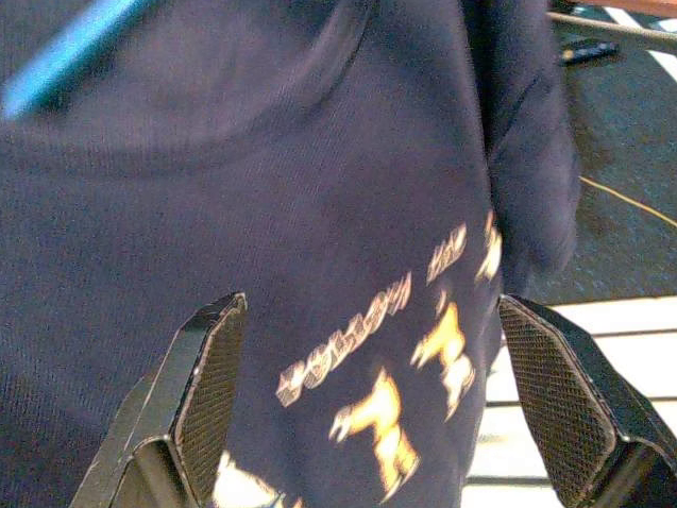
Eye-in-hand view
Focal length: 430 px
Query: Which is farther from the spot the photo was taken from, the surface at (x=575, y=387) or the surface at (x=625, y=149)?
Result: The surface at (x=625, y=149)
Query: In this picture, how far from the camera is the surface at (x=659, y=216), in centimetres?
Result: 94.9 centimetres
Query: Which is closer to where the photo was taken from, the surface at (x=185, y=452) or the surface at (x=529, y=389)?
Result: The surface at (x=185, y=452)
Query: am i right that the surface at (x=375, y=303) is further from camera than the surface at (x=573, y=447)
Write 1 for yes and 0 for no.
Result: 1
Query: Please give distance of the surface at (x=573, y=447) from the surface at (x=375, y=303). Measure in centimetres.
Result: 17.5 centimetres
